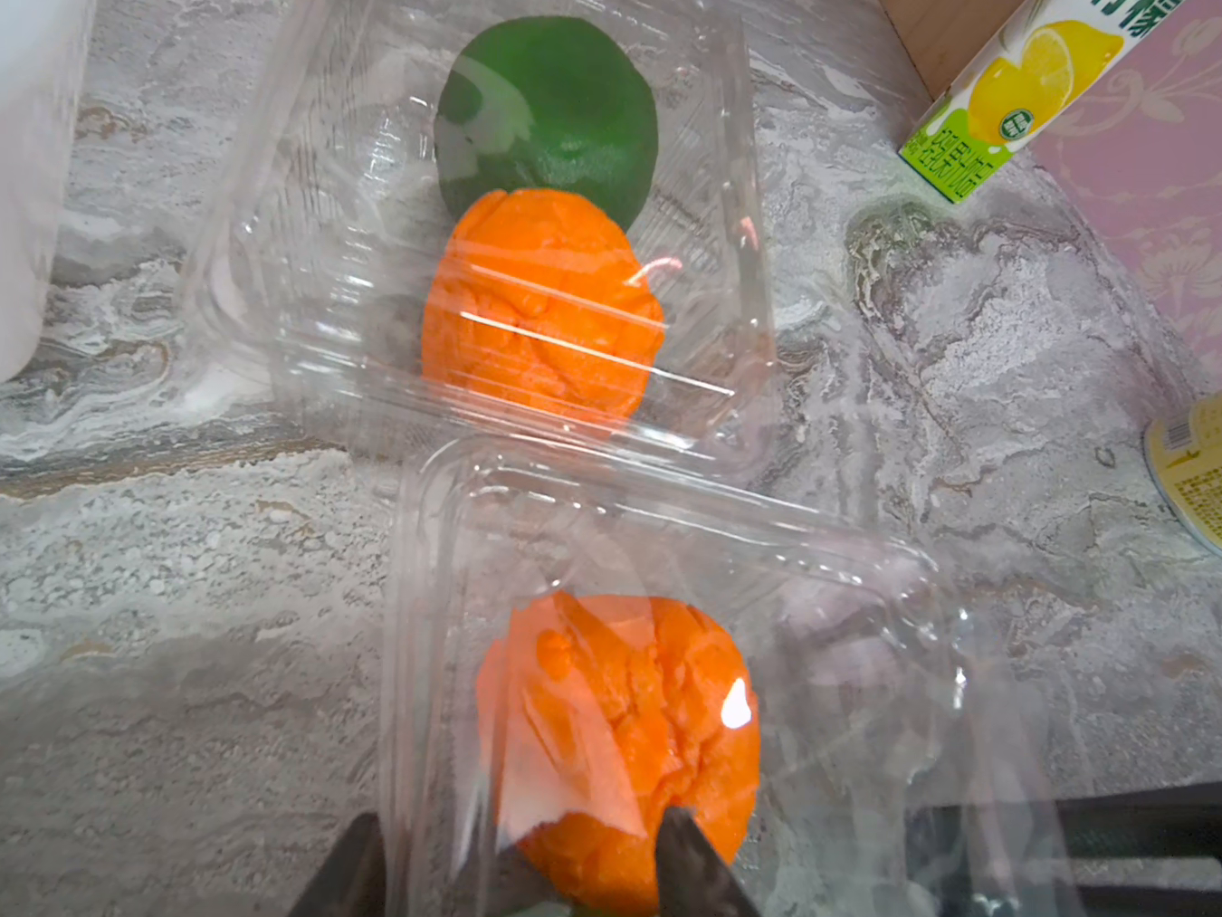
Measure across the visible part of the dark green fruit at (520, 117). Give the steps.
Real size ~ 6.8 cm
Edges: (437, 111), (657, 127)
Size in the image = sqrt((657 - 437)**2 + (127 - 111)**2) = 221 px
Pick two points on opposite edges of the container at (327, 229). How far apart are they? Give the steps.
Real size ~ 22.1 cm
Edges: (218, 189), (760, 224)
Size in the image = sqrt((760 - 218)**2 + (224 - 189)**2) = 543 px
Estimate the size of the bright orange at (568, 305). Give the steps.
Real size ~ 6.1 cm
Edges: (438, 268), (664, 332)
Size in the image = sqrt((664 - 438)**2 + (332 - 268)**2) = 235 px
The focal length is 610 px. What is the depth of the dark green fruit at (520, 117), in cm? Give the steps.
Depth = focal length * real size / size in the image = 610 * 6.8 / 221 = 18.8 cm
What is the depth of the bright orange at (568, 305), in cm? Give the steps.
Depth = focal length * real size / size in the image = 610 * 6.1 / 235 = 15.8 cm
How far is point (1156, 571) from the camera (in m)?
0.271
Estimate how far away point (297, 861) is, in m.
0.137
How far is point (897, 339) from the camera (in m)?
0.277
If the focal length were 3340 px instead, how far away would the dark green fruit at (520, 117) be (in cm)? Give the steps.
Depth = focal length * real size / size in the image = 3340 * 6.8 / 221 = 102.8 cm
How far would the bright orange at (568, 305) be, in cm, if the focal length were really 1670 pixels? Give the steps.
Depth = focal length * real size / size in the image = 1670 * 6.1 / 235 = 43.3 cm
